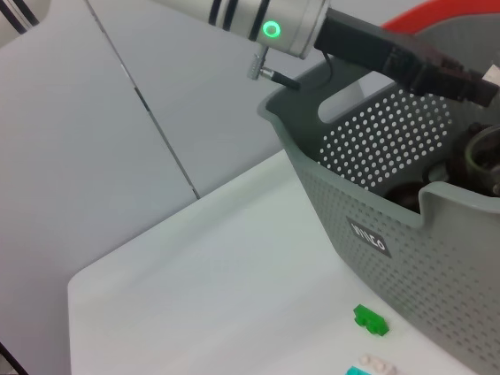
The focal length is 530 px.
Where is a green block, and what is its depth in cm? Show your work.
Pixel: (367, 318)
Edges: (355, 310), (387, 333)
Span in pixels = √((387 − 355)² + (333 − 310)²) = 39 px
Actual span ≈ 3.4 cm
Distance from the camera = focal length × actual span ÷ span in pixels = 530 × 3.4 ÷ 39 = 46.2 cm
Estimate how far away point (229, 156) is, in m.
0.883
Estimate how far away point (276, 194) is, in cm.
76.9
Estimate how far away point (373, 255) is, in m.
0.442
